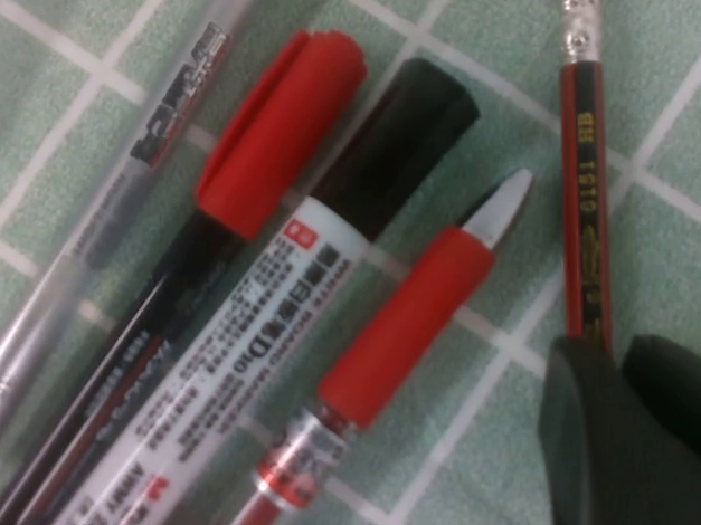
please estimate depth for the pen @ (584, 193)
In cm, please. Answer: 12.6 cm
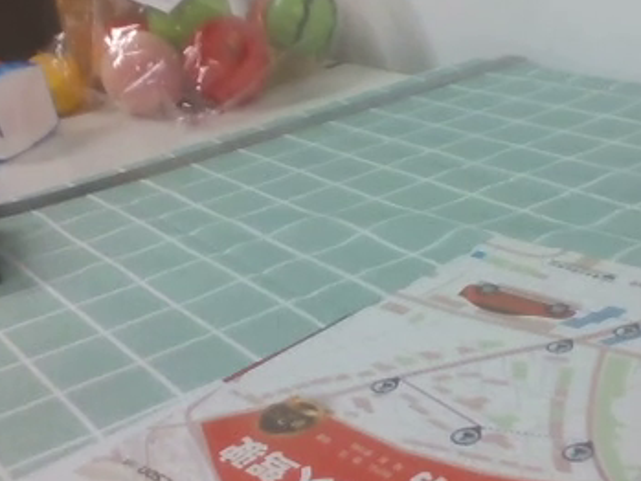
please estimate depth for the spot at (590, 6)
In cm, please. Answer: 82.1 cm
